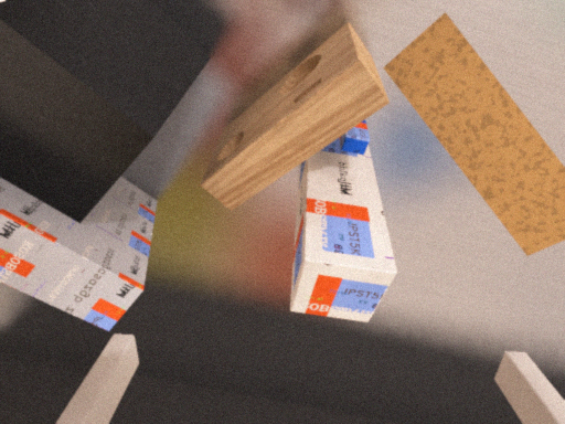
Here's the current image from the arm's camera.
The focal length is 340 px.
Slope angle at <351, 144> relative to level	1°
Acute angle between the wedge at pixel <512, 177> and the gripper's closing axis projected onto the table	41°
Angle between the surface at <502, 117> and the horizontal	29°
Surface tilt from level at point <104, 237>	61°
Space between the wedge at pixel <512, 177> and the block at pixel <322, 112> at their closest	1.1 cm
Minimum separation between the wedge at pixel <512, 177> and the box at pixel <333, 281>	4.0 cm
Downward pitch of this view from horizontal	49°
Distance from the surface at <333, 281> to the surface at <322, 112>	8.4 cm
